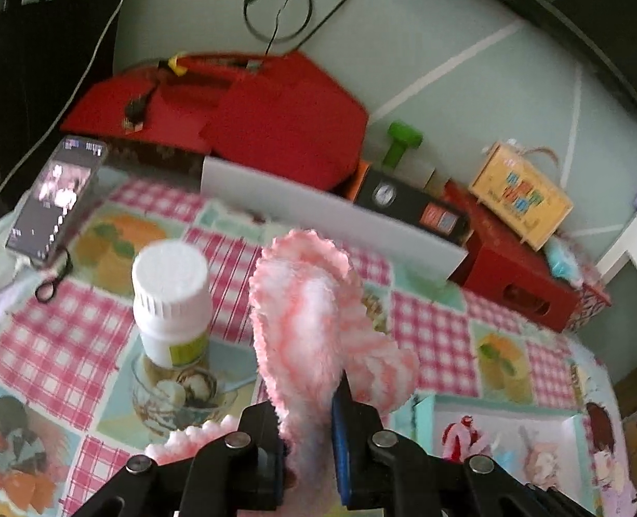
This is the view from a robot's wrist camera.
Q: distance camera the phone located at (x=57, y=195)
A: 0.266 metres
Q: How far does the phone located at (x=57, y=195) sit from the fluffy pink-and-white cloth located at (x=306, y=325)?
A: 0.344 metres
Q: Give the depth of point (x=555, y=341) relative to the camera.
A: 0.443 metres
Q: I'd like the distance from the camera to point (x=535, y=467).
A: 0.237 metres
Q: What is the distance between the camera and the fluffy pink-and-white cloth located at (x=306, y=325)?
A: 0.107 metres
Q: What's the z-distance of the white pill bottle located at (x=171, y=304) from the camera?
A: 0.168 metres
